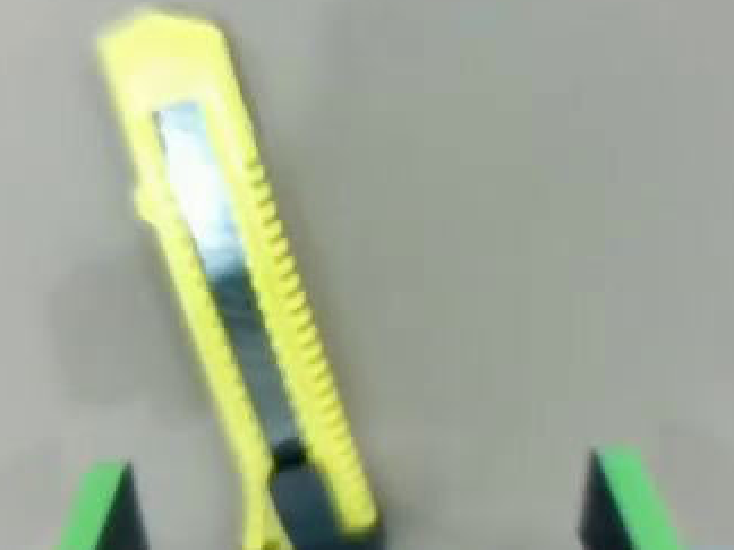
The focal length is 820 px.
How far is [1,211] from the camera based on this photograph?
159mm

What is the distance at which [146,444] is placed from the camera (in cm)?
18.1

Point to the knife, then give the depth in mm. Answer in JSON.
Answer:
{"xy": [232, 290], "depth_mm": 166}

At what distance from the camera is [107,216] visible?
0.161 m

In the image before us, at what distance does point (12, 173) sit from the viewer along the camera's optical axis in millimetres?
156

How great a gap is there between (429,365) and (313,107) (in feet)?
0.201

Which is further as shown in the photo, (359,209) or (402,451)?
(402,451)

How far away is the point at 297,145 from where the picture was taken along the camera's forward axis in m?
0.159

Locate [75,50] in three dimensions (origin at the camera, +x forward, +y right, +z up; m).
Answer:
(0.148, -0.057, 0.043)

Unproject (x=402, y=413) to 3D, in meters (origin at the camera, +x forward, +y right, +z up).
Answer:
(0.181, 0.008, -0.031)

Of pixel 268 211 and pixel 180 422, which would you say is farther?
pixel 180 422

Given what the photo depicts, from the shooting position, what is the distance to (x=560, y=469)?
0.190m

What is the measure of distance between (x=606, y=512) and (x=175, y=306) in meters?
0.096

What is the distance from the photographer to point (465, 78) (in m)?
0.155

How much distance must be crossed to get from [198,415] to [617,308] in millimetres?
96

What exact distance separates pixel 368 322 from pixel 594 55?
72mm

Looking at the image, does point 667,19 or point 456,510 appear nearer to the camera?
point 667,19

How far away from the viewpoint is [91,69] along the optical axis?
0.492ft
